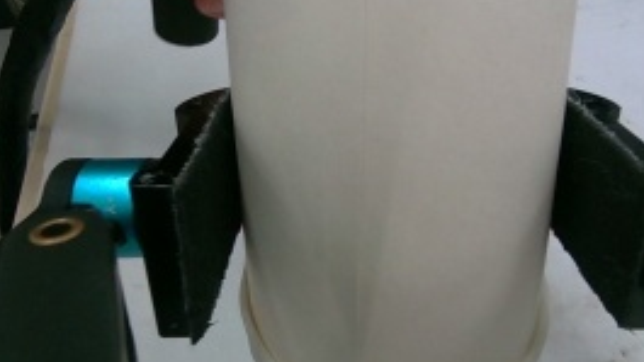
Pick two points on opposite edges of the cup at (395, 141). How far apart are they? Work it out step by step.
Physical span ≈ 5.4 cm
Edge pixels: (236, 125), (557, 159)
Span in pixels = sqrt((557 - 236)^2 + (159 - 125)^2) = 323 px
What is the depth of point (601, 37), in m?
0.376
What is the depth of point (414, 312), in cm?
8.3
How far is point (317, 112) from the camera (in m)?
0.076
